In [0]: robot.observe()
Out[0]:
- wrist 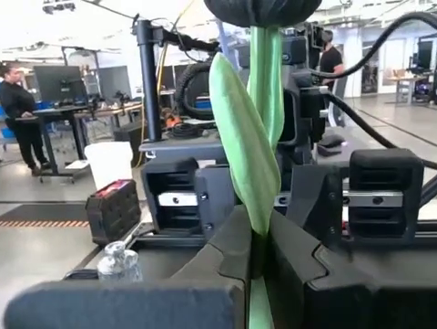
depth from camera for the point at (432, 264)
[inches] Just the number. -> 19.3
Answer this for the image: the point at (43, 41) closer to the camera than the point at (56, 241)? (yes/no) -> no
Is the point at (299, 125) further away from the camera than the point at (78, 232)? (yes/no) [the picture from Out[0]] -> no
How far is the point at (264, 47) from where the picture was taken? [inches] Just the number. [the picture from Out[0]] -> 4.3
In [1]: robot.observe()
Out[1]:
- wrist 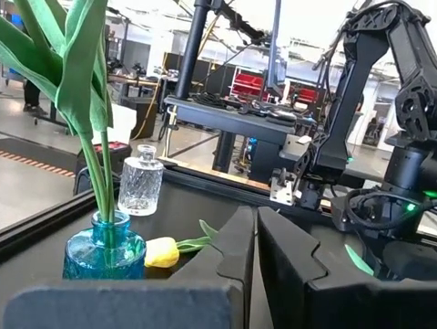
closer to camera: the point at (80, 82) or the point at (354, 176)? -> point at (80, 82)
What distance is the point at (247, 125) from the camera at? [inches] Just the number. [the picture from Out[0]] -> 3.6
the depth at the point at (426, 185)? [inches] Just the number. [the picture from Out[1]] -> 13.2
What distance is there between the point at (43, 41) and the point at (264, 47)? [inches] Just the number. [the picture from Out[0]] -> 236.1
